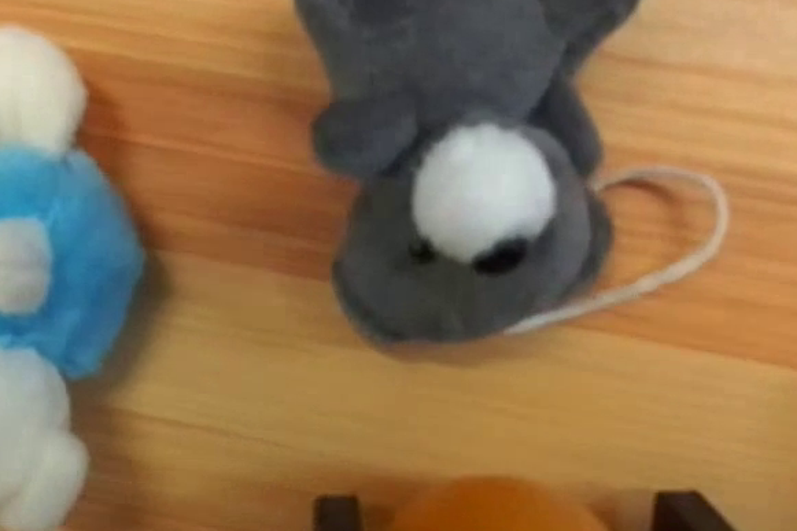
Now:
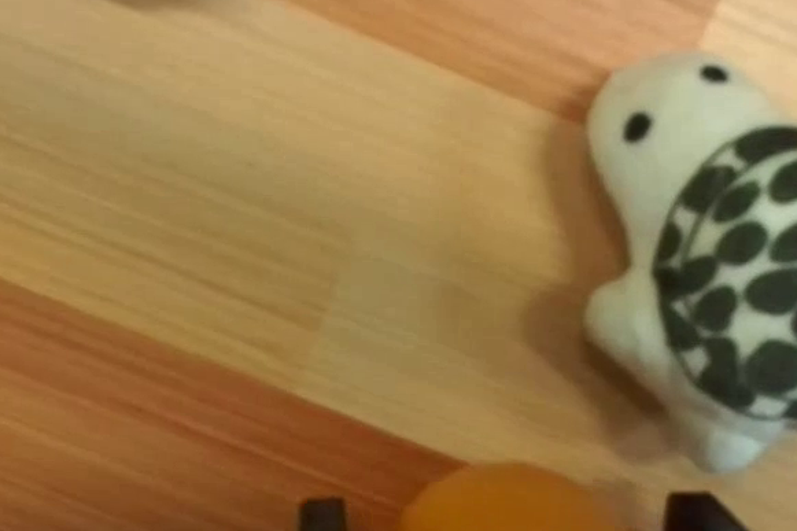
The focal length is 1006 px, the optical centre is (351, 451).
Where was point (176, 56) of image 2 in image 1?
[503, 401]
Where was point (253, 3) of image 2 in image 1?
[571, 340]
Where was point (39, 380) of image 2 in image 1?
out of view
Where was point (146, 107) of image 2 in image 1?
[481, 451]
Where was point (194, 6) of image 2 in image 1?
[515, 353]
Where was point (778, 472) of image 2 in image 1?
out of view
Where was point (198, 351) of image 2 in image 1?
out of view
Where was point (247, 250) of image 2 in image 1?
out of view
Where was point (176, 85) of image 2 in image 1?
[507, 426]
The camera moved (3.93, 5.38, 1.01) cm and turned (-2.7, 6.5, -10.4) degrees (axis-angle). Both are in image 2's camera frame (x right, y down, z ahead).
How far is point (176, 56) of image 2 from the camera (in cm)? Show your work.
In image 1: (503, 401)
Lens distortion: small
Without the rotation = (503, 401) rotated by (2.7, -6.5, 10.4) degrees = (399, 372)
Shift in y = 372 - 56 = 316 px
Pixels from centre = 372 - 451 = -79 px
Depth = (focal length * move down - pixels from centre * move ahead) / shift = (1006 * 5.38 - (-79) * 1.01) / 316 = (5412.28 - (-79.79)) / 316 = 5492.07 / 316 = 17.4 cm
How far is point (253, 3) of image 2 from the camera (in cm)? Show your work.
In image 1: (571, 340)
Lens distortion: small
Without the rotation = (571, 340) rotated by (2.7, -6.5, 10.4) degrees = (476, 325)
Shift in y = 325 - 3 = 322 px
Pixels from centre = 325 - 451 = -126 px
Depth = (focal length * move down - pixels from centre * move ahead) / shift = (1006 * 5.38 - (-126) * 1.01) / 322 = (5412.28 - (-127.26)) / 322 = 5539.54 / 322 = 17.2 cm
